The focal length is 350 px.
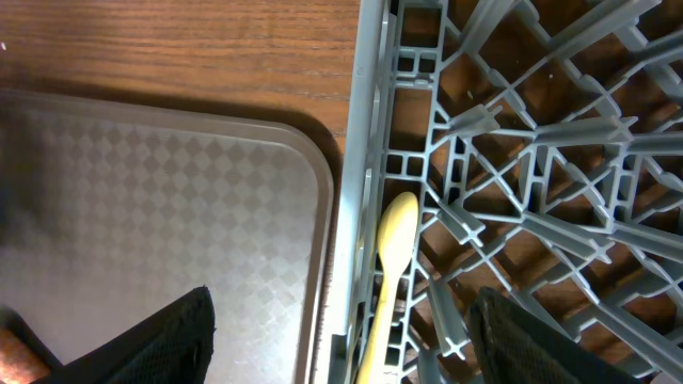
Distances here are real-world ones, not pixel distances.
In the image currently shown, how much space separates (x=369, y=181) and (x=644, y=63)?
0.579 feet

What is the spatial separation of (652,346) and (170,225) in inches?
12.47

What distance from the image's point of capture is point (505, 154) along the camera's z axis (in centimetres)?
22.7

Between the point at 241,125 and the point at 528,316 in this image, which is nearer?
the point at 528,316

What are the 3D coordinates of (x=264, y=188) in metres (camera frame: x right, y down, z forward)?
(-0.056, -0.002, 0.261)

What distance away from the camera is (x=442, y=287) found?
22.5cm

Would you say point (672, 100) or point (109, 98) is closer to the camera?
point (672, 100)

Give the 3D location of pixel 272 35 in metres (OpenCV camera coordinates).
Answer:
(-0.048, -0.113, 0.252)

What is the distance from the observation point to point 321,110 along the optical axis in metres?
0.251

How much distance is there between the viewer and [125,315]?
0.290m

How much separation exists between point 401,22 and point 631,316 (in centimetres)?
22.8

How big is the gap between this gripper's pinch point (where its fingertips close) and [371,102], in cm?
9.2

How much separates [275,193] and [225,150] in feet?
0.167

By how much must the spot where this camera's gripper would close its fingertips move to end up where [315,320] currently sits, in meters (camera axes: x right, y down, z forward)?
(-0.017, 0.064, 0.169)

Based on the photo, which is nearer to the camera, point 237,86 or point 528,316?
point 528,316

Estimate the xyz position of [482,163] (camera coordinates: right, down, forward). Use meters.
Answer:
(0.091, -0.017, 0.217)

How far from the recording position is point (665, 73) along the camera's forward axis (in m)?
0.200

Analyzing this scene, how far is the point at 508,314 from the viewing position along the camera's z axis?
0.082 metres

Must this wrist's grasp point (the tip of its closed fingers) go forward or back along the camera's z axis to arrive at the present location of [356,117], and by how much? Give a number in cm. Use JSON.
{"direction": "forward", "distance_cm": 5.4}

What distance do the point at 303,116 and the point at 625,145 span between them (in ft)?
0.671

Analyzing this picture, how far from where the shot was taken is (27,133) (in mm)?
290

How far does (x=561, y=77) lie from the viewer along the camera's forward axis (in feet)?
0.713

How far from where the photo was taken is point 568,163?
0.209 m

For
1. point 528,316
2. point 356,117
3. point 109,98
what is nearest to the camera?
point 528,316

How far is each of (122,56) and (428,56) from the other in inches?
9.30

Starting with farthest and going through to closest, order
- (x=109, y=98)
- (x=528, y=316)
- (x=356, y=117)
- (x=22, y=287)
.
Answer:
(x=22, y=287)
(x=109, y=98)
(x=356, y=117)
(x=528, y=316)

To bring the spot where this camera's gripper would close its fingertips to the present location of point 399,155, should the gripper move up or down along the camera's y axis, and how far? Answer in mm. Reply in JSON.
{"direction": "up", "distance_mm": 58}
